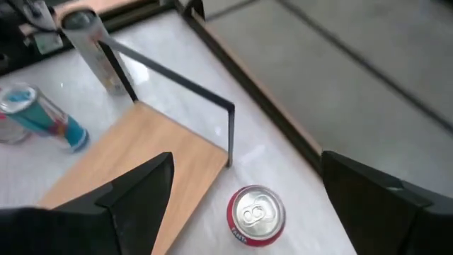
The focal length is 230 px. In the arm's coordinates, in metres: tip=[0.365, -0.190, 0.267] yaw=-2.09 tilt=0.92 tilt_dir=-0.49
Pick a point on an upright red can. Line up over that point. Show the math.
Upright red can: pixel (255, 212)
Spot straight below the gripper: (242, 223)
Gap right in the image: about 0.014 m
Gap up in the image: about 0.010 m
Image right, in the arm's axes = (cos(yaw), sin(yaw)) = (cos(-2.09), sin(-2.09)) = (-0.496, -0.868)
Image up, in the arm's axes = (-sin(yaw), cos(yaw)) = (0.868, -0.496)
Move = gap right * image right + gap up * image up = 0.014 * (-0.496, -0.868) + 0.010 * (0.868, -0.496) = (0.002, -0.017) m
Target = tip + move = (0.365, -0.190) + (0.002, -0.017) = (0.367, -0.207) m
Distance to move = sqrt(0.002^2 + (-0.017)^2) = 0.017 m
Lined up before moving (within 0.02 m)? 0.017 < 0.02, so yes
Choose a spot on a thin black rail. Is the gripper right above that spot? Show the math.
Thin black rail: pixel (170, 71)
Spot straight below the gripper: (242, 223)
Gap right in the image: about -0.080 m
Gap up in the image: about 0.155 m
Image right, in the arm's axes = (cos(yaw), sin(yaw)) = (cos(-2.09), sin(-2.09)) = (-0.496, -0.868)
Image up, in the arm's axes = (-sin(yaw), cos(yaw)) = (0.868, -0.496)
Move = gap right * image right + gap up * image up = -0.080 * (-0.496, -0.868) + 0.155 * (0.868, -0.496) = (0.174, -0.007) m
Target = tip + move = (0.365, -0.190) + (0.174, -0.007) = (0.539, -0.197) m
Distance to move = sqrt(0.174^2 + (-0.007)^2) = 0.174 m
Lined up (within 0.02 m)? 0.174 >= 0.02, so no
